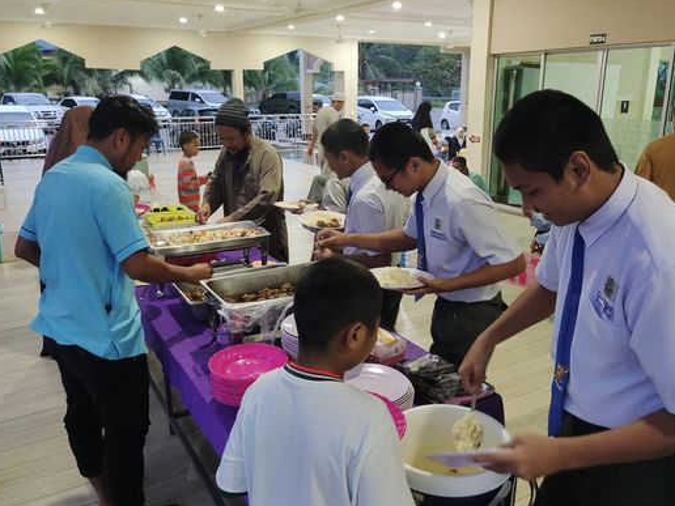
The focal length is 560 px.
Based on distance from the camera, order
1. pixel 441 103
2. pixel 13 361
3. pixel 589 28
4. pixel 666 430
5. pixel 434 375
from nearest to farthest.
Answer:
pixel 666 430 < pixel 434 375 < pixel 13 361 < pixel 589 28 < pixel 441 103

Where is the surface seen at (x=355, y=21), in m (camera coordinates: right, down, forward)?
(0.37, -4.87, 11.70)

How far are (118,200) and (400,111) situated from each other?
1803 centimetres

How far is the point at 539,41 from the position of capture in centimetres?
644

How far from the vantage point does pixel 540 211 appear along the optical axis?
101 cm

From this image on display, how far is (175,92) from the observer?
19464mm

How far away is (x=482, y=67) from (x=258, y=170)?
478 centimetres

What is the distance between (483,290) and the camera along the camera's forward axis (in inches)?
75.0

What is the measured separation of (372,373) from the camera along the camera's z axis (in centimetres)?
152

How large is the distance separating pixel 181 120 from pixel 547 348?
12.8 meters

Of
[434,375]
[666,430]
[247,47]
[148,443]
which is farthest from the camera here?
[247,47]

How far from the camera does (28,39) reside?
12395 millimetres

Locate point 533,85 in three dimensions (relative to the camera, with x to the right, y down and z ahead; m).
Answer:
(2.49, -2.13, 7.01)

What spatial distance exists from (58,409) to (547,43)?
20.0ft

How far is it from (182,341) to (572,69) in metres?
6.26

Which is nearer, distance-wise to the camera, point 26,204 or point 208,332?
point 208,332

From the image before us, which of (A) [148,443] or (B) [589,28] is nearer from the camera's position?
(A) [148,443]

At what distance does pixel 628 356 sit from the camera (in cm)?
96

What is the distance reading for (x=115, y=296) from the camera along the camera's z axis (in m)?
1.76

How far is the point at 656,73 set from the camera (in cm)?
591

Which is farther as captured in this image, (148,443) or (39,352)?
(39,352)

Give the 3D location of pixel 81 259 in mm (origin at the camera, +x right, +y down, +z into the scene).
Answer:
(-754, 19, 1674)

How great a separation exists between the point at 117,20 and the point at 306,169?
209 inches
